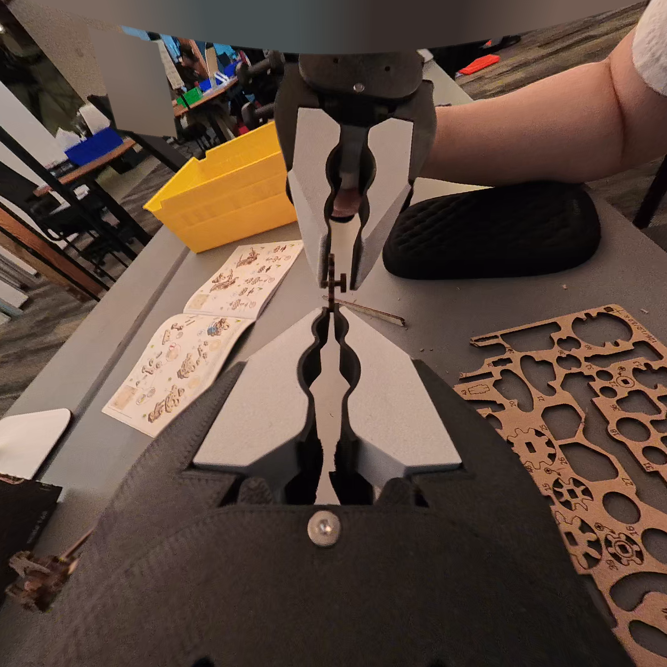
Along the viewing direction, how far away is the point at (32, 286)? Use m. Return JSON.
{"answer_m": 3.536}

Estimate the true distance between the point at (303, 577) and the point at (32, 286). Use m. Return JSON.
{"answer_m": 5.196}

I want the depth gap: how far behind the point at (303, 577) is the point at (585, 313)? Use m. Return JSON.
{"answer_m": 0.155}

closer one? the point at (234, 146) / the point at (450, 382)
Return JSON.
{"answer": "point at (450, 382)"}

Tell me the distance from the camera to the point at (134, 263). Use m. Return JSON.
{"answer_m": 0.604}

